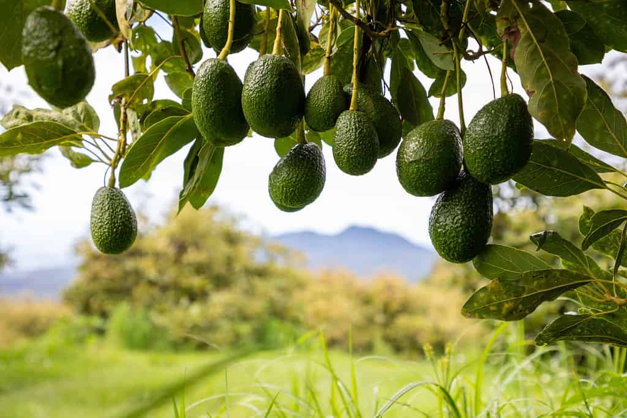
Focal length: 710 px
[request] How far away from the viewer does the avocado stem at pixel (329, 40) sit? Give it in millimetres. A rough figure will do. Number only.
[reply] 845
[request] What's the camera's distance to the avocado at pixel (57, 57)? Give it in millimetres. A rough figure will do. Number only.
[reply] 641
[request] Could a parallel gripper set to 100mm close around the avocado at pixel (57, 57)?
[reply] yes
[request] real length of the avocado at pixel (57, 57)? Give it in millimetres. A rough figure will do. Number only.
[reply] 93
[request] I'd like the real length of the avocado stem at pixel (329, 40), please. Give it in millimetres. A rough figure will do. Number only.
[reply] 86
